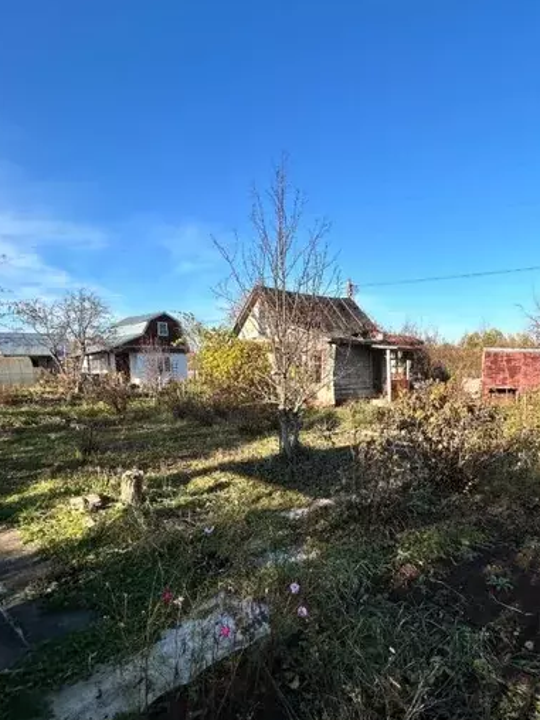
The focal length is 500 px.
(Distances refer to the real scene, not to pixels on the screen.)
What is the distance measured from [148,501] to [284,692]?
162 inches

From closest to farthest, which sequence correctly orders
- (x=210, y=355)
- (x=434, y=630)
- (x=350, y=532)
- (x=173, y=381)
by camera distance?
(x=434, y=630)
(x=350, y=532)
(x=210, y=355)
(x=173, y=381)

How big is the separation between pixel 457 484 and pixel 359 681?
153 inches

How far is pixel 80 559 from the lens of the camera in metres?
4.59

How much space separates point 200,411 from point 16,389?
13133mm

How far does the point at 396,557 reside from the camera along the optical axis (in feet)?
12.9

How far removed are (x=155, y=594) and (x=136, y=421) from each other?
39.2ft

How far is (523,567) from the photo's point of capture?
378 cm

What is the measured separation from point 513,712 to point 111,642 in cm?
245

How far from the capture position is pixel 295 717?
86.1 inches

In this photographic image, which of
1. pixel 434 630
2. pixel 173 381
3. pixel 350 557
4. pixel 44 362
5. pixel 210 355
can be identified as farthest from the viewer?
pixel 44 362

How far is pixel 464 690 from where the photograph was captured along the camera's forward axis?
7.45ft

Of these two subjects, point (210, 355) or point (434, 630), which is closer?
point (434, 630)

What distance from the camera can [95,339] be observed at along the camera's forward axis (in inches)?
1216

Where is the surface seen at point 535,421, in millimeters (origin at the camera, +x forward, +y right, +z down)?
(7701, 4371, 1026)

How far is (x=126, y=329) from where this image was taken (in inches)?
1534

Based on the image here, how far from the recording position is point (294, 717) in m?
2.17

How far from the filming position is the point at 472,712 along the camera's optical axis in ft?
6.97

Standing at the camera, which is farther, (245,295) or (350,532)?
(245,295)

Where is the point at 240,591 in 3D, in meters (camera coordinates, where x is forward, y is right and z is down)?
(3.34, -0.21, 1.64)

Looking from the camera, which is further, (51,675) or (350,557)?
(350,557)

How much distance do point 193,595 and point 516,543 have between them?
9.83 ft

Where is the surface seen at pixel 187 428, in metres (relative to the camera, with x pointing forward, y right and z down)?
(13.33, -2.14, 1.90)
